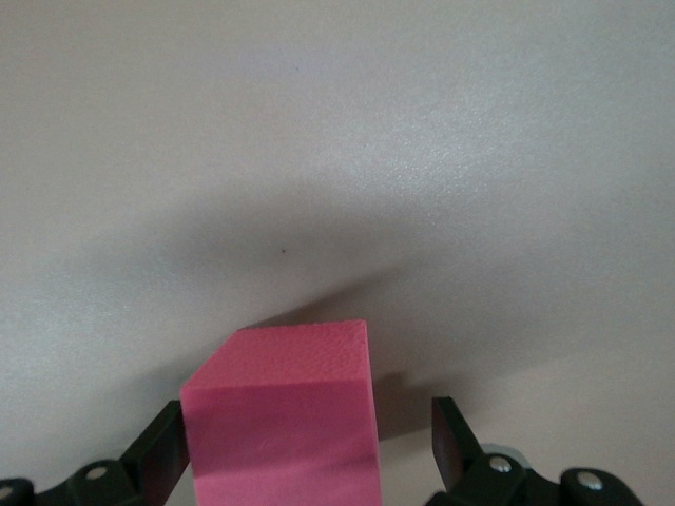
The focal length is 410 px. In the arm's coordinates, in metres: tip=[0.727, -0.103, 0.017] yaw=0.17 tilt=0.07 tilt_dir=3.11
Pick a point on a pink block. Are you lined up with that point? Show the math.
Pink block: at (282, 416)
Where the gripper would land: (313, 403)
Gap right in the image ~ -0.004 m
Gap up in the image ~ 0.014 m (measured in the arm's xy plane; from this camera angle, the point appears below the landing spot)
Image right, in the arm's axes = (cos(yaw), sin(yaw)) = (cos(0.17), sin(0.17)) = (0.986, 0.169)
Image up, in the arm's axes = (-sin(yaw), cos(yaw)) = (-0.169, 0.986)
Move = gap right * image right + gap up * image up = -0.004 * (0.986, 0.169) + 0.014 * (-0.169, 0.986) = (-0.006, 0.013) m
Target = tip + move = (0.727, -0.103) + (-0.006, 0.013) = (0.721, -0.090) m
Distance to move = sqrt((-0.006)**2 + 0.013**2) = 0.014 m
Lined up (within 0.02 m)? 0.014 < 0.02, so yes
